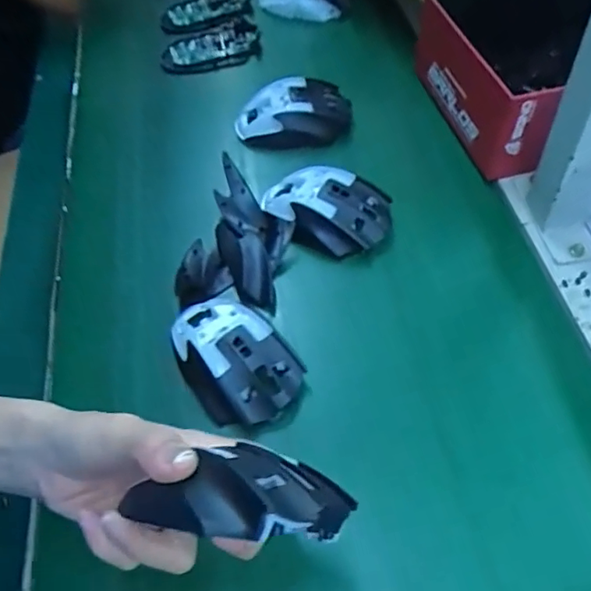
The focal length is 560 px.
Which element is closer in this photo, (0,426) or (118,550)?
(118,550)

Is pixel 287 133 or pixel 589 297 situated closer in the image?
pixel 589 297

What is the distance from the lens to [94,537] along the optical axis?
266mm

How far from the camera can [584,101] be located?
0.373 metres

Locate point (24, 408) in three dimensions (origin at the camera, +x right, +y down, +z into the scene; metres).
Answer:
(-0.147, 0.062, 0.303)

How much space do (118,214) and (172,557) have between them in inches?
29.99

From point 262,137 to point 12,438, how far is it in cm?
36.9

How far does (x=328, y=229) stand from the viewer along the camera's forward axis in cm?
47.1

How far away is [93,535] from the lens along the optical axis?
0.266m

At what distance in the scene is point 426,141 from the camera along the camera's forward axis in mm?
592

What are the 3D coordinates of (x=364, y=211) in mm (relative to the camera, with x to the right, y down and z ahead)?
(59, -71, 477)

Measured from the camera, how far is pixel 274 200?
0.497 metres

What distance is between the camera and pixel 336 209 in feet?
1.536

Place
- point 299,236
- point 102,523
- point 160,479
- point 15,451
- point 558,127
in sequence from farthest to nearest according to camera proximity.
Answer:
1. point 299,236
2. point 558,127
3. point 15,451
4. point 102,523
5. point 160,479

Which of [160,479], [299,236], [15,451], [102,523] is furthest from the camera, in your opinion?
[299,236]

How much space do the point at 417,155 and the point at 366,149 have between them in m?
0.062

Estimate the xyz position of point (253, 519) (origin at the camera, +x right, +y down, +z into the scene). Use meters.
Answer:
(-0.015, 0.081, 0.202)

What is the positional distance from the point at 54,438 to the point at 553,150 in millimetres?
392

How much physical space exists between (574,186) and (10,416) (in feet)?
1.372

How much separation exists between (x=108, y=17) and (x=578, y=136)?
0.771m

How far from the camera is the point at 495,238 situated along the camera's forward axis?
543mm

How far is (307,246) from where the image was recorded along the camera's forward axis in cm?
49.2

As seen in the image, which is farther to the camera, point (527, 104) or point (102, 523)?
point (527, 104)
